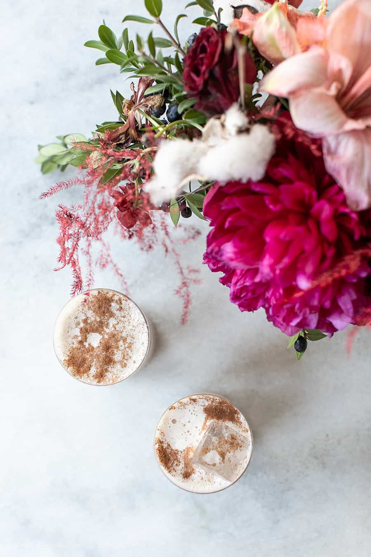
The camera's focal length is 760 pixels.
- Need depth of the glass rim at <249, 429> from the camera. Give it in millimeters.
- 641 mm, roughly.
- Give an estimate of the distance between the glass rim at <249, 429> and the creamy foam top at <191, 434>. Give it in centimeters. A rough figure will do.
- Roughly 5 cm.
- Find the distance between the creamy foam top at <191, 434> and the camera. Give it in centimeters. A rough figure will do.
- Close to 65 cm.
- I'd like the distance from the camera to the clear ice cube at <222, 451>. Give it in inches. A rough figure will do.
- Its depth is about 25 in.
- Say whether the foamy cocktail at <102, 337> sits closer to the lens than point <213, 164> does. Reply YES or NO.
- NO
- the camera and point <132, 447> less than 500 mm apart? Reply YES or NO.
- NO
